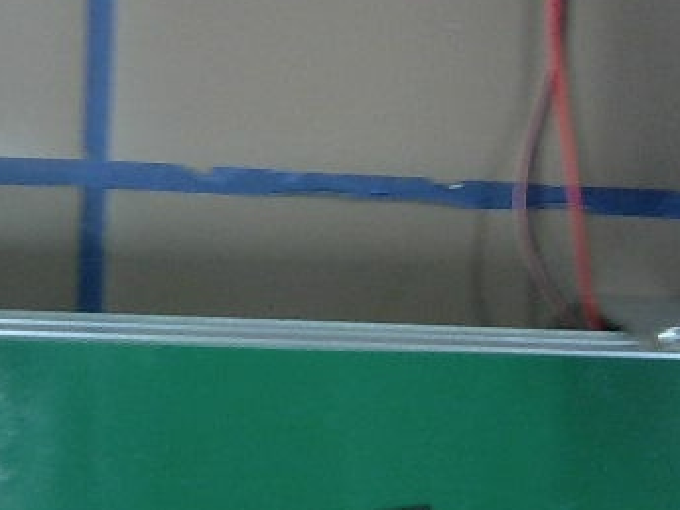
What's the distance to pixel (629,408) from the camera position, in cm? 27.8 cm.
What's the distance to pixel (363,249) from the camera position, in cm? 33.6 cm.
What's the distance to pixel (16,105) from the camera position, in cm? 32.0 cm.
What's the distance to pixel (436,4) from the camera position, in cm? 32.4 cm.
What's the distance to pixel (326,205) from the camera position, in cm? 33.3 cm.
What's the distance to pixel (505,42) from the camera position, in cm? 32.7 cm.
